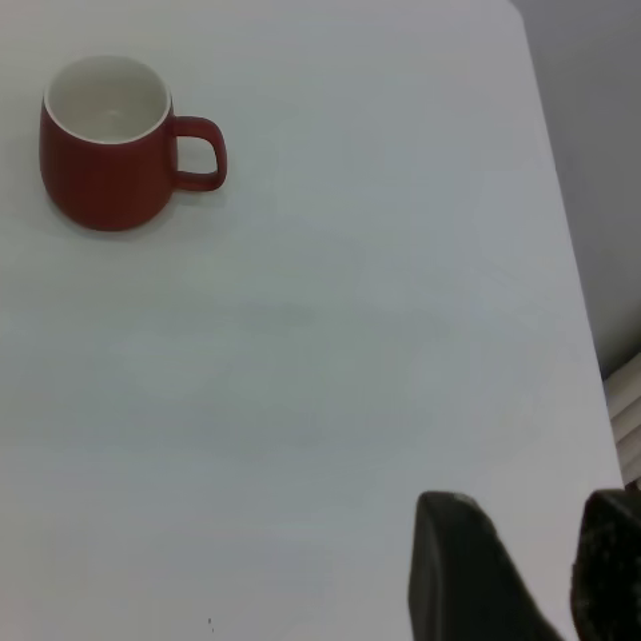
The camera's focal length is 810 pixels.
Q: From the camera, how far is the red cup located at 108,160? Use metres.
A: 0.50 metres.
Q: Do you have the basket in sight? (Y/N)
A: N.
